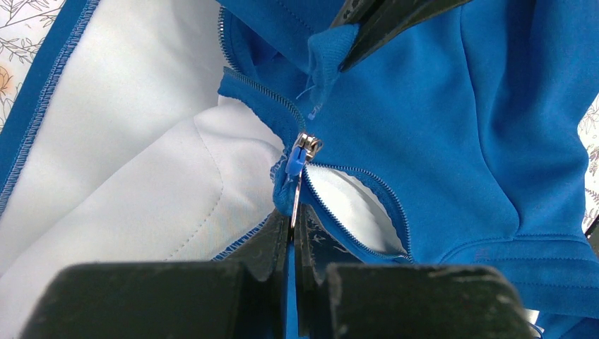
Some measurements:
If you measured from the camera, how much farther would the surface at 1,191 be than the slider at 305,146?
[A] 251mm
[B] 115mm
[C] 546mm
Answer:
B
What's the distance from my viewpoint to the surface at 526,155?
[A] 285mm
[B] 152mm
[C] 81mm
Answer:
A
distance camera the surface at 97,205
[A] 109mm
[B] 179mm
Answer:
B
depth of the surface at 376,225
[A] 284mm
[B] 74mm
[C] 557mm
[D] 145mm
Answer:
A
